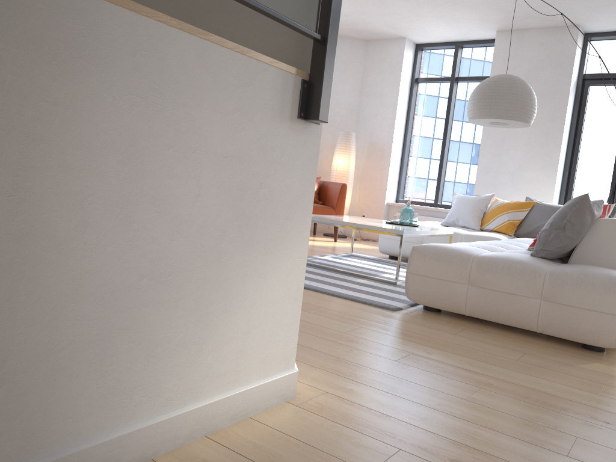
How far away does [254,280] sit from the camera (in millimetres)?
1562

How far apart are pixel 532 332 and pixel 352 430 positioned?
195 centimetres

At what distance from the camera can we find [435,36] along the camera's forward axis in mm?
7540

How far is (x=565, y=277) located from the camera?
289 centimetres

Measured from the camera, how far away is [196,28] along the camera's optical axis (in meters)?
1.26

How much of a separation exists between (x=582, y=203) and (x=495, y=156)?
408cm

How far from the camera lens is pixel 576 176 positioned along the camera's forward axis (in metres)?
6.88

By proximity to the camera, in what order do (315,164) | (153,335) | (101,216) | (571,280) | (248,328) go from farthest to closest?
(571,280), (315,164), (248,328), (153,335), (101,216)

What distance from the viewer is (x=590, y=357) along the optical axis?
275cm

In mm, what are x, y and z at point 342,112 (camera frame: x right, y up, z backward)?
(530, 1820, -8174)

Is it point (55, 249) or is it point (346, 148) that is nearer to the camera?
point (55, 249)

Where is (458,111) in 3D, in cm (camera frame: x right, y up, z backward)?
(220, 174, -778)

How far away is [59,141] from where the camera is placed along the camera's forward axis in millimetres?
1031

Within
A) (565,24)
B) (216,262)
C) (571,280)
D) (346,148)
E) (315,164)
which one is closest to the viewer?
(216,262)

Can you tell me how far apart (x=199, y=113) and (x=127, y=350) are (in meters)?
0.59

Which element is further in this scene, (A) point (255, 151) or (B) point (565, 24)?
(B) point (565, 24)

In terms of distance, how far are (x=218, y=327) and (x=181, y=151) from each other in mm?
498

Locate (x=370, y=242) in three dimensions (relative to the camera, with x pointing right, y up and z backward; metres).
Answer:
(0.90, -0.16, -7.72)

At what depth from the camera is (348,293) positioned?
3633mm

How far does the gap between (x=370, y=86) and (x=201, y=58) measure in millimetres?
7139

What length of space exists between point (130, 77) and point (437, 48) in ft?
24.8

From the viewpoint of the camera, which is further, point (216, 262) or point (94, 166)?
point (216, 262)

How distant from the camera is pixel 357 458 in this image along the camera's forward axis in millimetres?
1439
